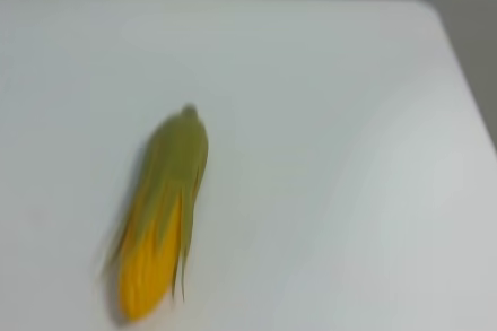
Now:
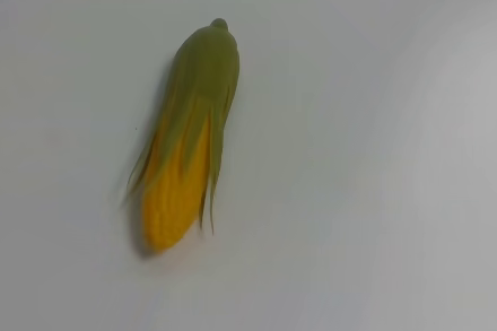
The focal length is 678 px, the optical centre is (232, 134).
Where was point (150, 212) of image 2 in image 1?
[126, 286]
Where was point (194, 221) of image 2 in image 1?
[167, 292]
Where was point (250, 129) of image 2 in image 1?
[217, 205]
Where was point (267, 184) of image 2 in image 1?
[233, 256]
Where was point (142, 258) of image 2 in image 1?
[119, 326]
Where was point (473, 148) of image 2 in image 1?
[418, 219]
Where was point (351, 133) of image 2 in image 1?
[309, 207]
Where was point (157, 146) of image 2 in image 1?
[132, 223]
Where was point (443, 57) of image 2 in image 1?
[390, 135]
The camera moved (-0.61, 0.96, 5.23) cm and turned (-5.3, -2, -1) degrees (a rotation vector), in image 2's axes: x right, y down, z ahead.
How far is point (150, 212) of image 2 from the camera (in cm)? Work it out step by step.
Match in image 1: (126, 286)
Lens distortion: small
Corrected for the turn = (126, 286) rotated by (5.3, 2, 1) degrees = (150, 219)
Parallax in y = 219 - 212 = 7 px, too small to triangulate
Estimated depth ≈ 40.5 cm
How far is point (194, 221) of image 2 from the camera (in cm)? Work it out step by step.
Match in image 1: (167, 292)
Lens distortion: small
Corrected for the turn = (167, 292) rotated by (5.3, 2, 1) degrees = (190, 226)
Parallax in y = 226 - 221 = 5 px, too small to triangulate
Estimated depth ≈ 44.3 cm
